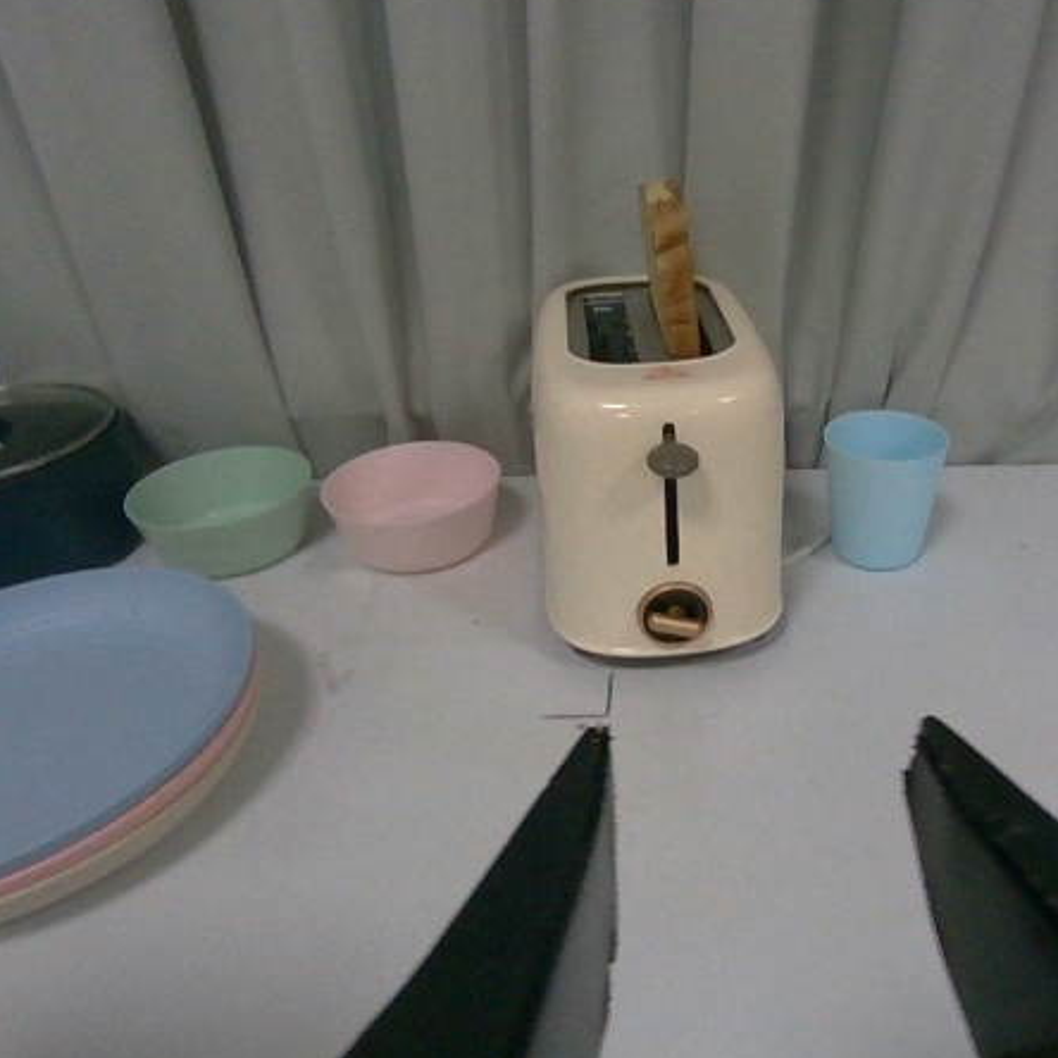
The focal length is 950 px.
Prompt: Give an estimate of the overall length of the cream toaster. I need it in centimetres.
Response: 19.9

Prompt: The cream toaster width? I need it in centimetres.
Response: 12.6

